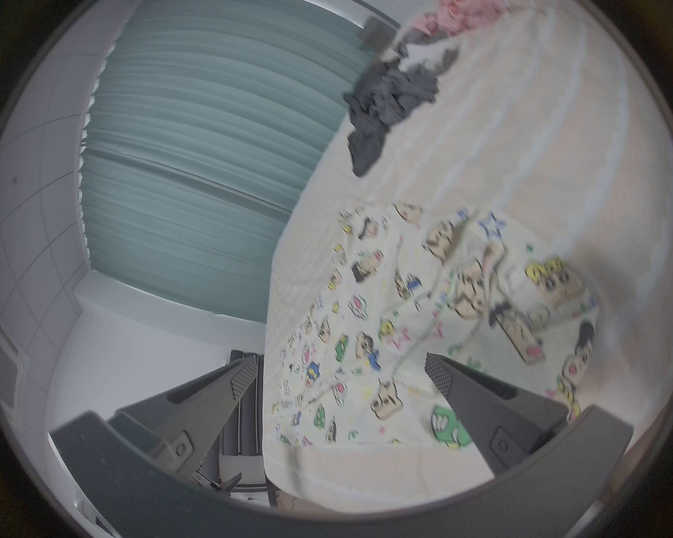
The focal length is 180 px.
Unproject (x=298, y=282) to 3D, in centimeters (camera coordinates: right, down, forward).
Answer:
(-13.4, 4.5, 63.4)

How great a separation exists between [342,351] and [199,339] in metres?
2.29

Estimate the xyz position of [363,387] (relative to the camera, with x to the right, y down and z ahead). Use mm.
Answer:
(33, 144, 197)

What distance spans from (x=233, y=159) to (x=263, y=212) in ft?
1.71

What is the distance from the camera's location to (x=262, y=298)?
2.14 metres

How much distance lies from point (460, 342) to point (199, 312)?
8.672ft

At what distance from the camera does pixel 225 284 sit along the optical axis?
1.88 metres

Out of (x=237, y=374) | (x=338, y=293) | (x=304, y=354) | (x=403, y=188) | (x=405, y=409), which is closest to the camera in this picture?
(x=237, y=374)

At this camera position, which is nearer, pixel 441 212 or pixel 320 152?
pixel 441 212

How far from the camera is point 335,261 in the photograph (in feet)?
1.21

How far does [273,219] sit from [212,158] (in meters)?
0.74

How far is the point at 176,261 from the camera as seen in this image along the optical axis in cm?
154.2

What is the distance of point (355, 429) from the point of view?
175mm

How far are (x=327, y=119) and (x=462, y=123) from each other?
1.37 metres

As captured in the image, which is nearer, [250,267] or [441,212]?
[441,212]

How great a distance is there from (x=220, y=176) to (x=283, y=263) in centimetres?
100.5

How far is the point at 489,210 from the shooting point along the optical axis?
13.7 centimetres

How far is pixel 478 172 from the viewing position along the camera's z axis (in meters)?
0.16

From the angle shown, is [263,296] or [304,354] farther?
[263,296]

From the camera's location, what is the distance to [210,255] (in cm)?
162.4

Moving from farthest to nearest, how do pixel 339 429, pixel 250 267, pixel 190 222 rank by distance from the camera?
pixel 250 267 → pixel 190 222 → pixel 339 429

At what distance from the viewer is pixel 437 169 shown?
0.721 ft

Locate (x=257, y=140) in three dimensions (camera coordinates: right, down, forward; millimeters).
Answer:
(-601, -989, 1145)
